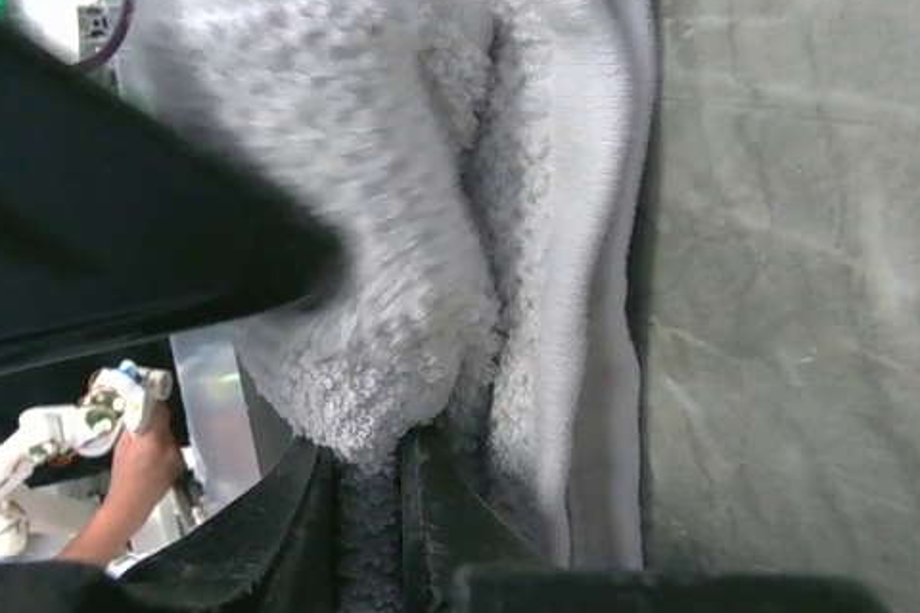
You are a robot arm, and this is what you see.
Is it a move to the right to line the TCP up with the towel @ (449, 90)? Yes.
The towel — how far ahead of the fingertips along the approach axis? I need it in centimetres. 2.3
